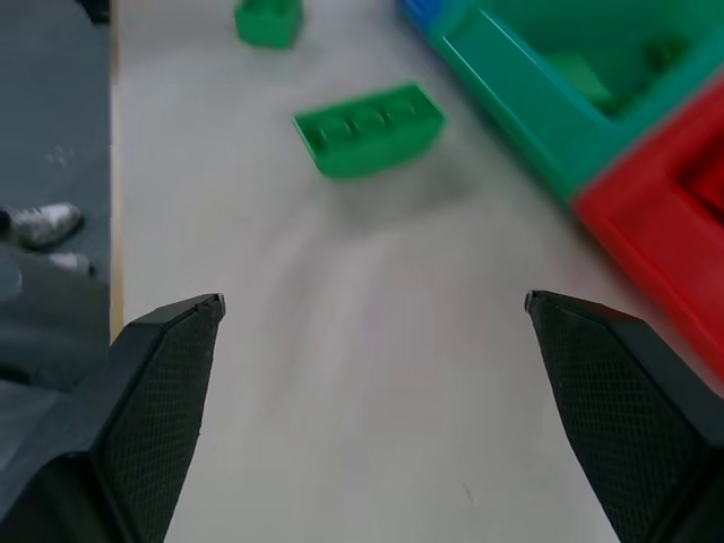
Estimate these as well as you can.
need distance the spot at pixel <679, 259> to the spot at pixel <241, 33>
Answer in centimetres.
25.0 centimetres.
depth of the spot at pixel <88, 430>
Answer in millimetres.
56 millimetres.
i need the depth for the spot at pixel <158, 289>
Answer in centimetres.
18.0 centimetres.
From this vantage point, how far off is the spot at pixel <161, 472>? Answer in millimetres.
68 millimetres.
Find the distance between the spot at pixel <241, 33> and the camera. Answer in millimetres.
264 millimetres.
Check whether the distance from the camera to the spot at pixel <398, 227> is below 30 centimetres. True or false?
True.
